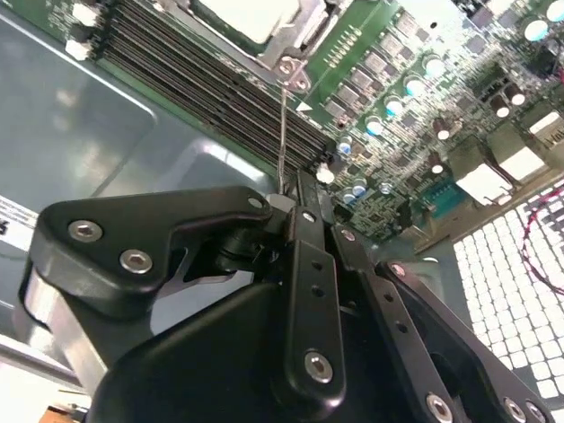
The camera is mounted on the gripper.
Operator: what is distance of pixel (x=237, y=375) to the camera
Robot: 2.5 inches
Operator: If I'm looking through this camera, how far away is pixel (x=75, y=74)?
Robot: 7.7 inches
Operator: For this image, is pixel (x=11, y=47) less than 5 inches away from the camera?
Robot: nope
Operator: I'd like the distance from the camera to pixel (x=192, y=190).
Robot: 3.9 inches
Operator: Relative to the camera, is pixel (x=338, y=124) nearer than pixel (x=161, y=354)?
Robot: nope
